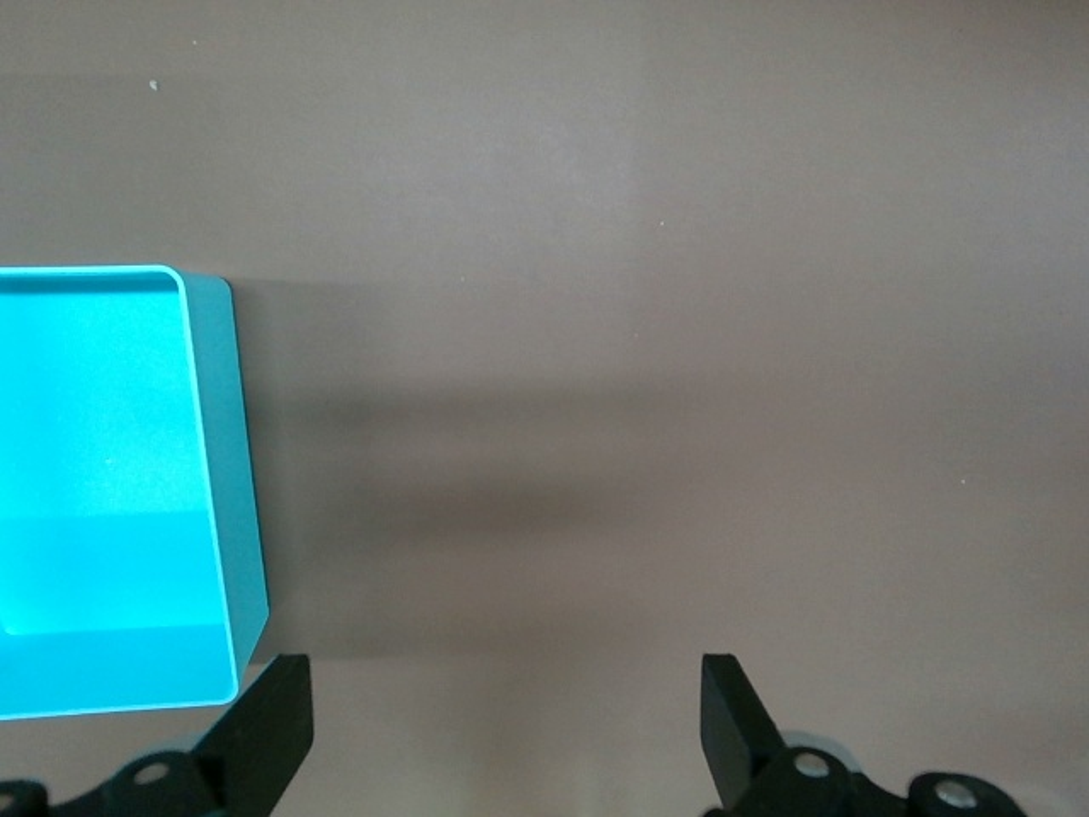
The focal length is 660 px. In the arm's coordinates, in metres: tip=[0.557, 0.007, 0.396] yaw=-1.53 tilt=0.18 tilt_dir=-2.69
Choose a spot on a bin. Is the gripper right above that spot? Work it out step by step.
Bin: at (242, 513)
Where the gripper would land: (501, 369)
Error right in the picture ≈ -0.207 m
Error up in the picture ≈ -0.099 m
Picture right, in the arm's axes = (cos(yaw), sin(yaw)) = (cos(-1.53), sin(-1.53)) = (0.041, -0.999)
Picture up, in the arm's axes = (-sin(yaw), cos(yaw)) = (0.999, 0.041)
Move = error right × picture right + error up × picture up = -0.207 × (0.041, -0.999) + (-0.099) × (0.999, 0.041) = (-0.107, 0.203) m
Goal = tip + move = (0.557, 0.007) + (-0.107, 0.203) = (0.450, 0.210) m
Length of the move = √((-0.107)² + 0.203²) = 0.229 m
Lined up (within 0.02 m)? 0.229 ≥ 0.02, so no
